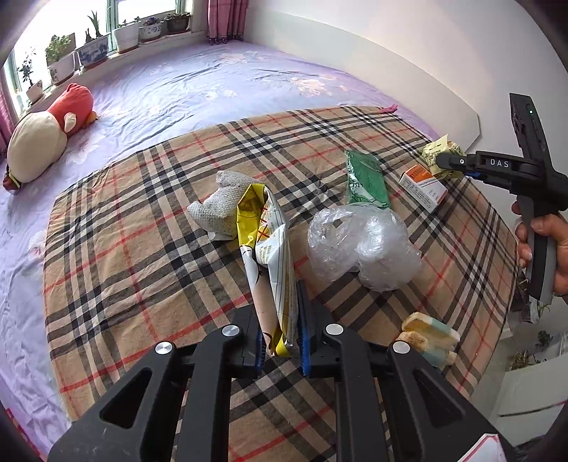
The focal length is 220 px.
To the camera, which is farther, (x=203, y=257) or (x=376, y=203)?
(x=376, y=203)

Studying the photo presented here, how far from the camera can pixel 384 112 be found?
341mm

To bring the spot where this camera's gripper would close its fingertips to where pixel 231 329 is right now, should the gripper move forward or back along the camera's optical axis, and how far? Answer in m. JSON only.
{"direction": "back", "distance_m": 0.053}

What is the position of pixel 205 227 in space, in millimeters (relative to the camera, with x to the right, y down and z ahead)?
(-49, -4, 133)

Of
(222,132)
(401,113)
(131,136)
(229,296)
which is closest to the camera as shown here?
(229,296)

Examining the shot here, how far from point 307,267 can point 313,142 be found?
155mm

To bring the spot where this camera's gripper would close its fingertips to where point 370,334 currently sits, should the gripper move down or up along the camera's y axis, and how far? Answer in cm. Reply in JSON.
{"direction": "down", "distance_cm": 3.1}

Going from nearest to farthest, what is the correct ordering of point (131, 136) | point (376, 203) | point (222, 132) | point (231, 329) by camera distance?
point (231, 329)
point (376, 203)
point (222, 132)
point (131, 136)

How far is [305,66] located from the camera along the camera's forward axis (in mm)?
1029

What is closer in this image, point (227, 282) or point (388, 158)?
point (227, 282)

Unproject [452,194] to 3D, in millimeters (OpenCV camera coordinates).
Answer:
(227, -53, 225)

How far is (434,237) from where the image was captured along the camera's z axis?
0.584ft

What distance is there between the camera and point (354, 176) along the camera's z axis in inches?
7.57

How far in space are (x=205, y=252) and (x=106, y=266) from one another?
0.273 ft

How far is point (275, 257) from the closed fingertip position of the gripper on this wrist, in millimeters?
43

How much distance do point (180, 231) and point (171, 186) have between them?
2.05 inches

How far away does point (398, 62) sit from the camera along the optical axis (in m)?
0.773

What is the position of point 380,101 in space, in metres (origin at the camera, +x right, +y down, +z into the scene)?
(0.509, -0.694, 0.911)

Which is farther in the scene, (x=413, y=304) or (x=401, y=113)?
(x=401, y=113)

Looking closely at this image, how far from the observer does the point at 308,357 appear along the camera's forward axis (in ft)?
0.224

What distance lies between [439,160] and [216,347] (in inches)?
11.15

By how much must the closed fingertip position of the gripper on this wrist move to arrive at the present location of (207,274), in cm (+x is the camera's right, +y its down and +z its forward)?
(-4.9, -0.8, 0.5)

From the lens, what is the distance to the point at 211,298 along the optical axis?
0.415ft

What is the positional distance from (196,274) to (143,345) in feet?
0.200

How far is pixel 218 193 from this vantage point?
145 mm

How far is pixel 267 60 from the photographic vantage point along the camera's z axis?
1049 mm

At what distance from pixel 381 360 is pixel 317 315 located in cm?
3.4
